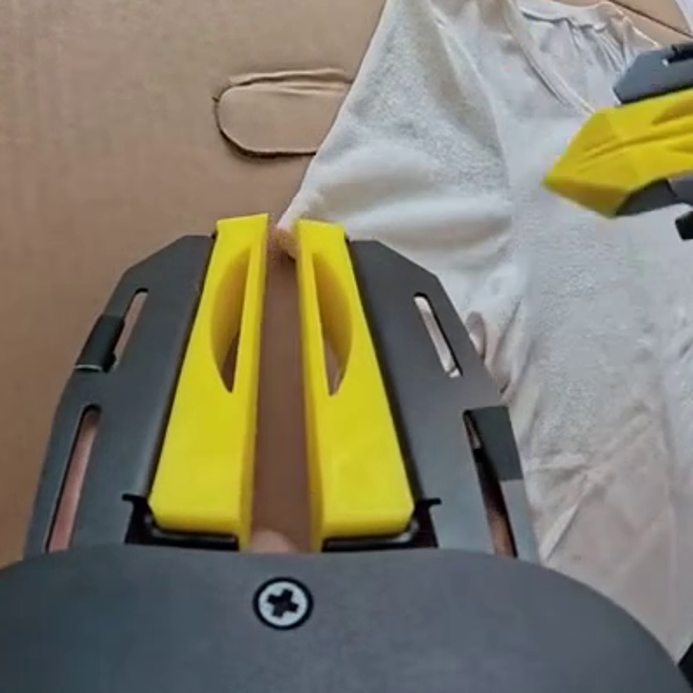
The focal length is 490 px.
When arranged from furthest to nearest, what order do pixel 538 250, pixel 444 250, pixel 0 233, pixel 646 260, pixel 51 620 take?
pixel 646 260 > pixel 538 250 > pixel 444 250 > pixel 0 233 > pixel 51 620

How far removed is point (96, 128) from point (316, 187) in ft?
0.346

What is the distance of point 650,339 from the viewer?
386 millimetres

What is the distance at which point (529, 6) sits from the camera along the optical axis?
1.173 ft

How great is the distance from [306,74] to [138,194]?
115 mm

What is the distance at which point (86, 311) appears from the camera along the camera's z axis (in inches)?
6.74

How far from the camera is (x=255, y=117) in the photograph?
0.212 metres

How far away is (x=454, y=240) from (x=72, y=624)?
10.23 inches

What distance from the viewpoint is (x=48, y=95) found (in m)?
0.161

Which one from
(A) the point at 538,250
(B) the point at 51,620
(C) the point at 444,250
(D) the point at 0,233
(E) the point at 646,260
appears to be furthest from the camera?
(E) the point at 646,260

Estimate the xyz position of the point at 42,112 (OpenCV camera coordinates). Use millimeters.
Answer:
(-125, -92, 160)

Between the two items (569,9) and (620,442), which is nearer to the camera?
(620,442)

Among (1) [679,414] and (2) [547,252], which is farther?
(1) [679,414]

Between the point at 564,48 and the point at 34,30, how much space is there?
0.432m

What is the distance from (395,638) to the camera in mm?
55

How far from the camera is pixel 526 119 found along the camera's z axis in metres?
0.326

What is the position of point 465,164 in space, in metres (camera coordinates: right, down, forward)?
(0.075, -0.106, 0.282)

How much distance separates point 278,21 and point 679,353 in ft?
1.457

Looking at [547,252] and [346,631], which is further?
[547,252]

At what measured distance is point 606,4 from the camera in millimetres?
444

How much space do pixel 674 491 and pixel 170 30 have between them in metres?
0.528

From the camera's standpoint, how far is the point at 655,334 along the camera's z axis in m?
0.392

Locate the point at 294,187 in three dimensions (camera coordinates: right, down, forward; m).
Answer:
(-0.024, -0.074, 0.222)
